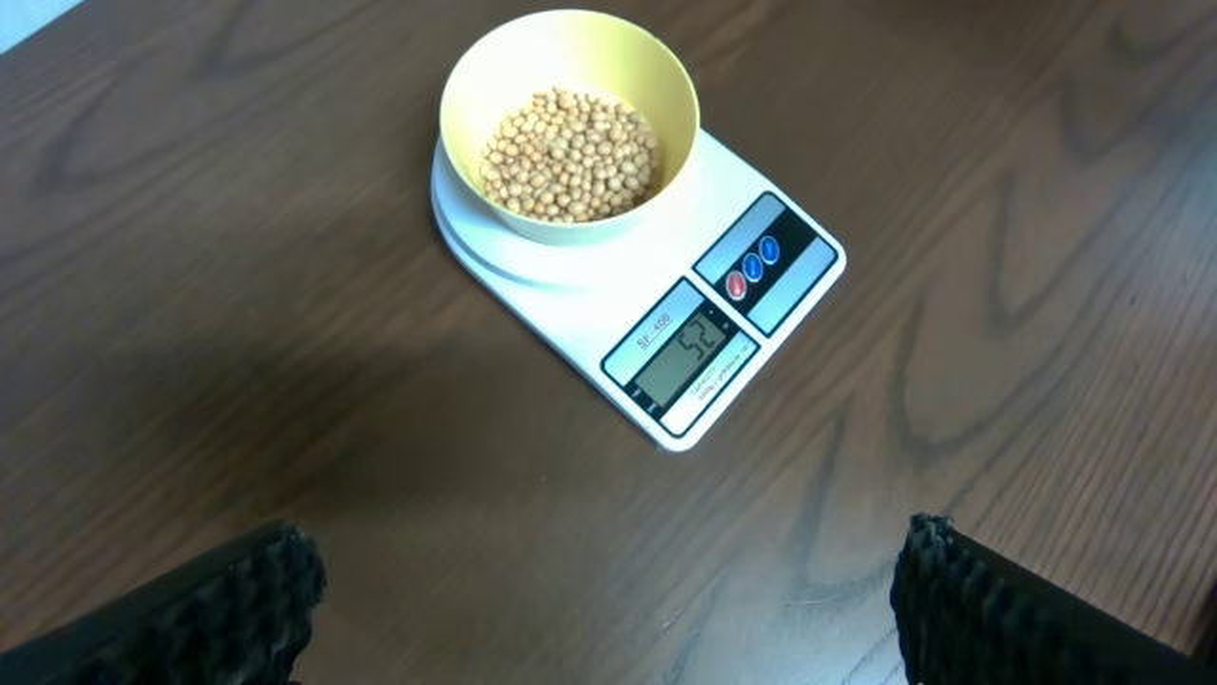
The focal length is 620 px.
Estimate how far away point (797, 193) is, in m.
0.371
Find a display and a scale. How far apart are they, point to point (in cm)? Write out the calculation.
Display: pixel (685, 347), depth ≈ 31.6 cm
Scale: pixel (571, 314), depth ≈ 31.4 cm
Difference in the image plane ≈ 6.0 cm
Depth difference = 31.6 - 31.4 = 0.2 cm
Distance = sqrt(difference in the image plane^2 + depth difference^2) = sqrt(6.0^2 + 0.2^2) = 6.0 cm
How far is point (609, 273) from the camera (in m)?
0.314
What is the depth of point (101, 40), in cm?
38.7
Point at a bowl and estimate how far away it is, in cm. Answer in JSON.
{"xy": [499, 58], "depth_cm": 30.3}
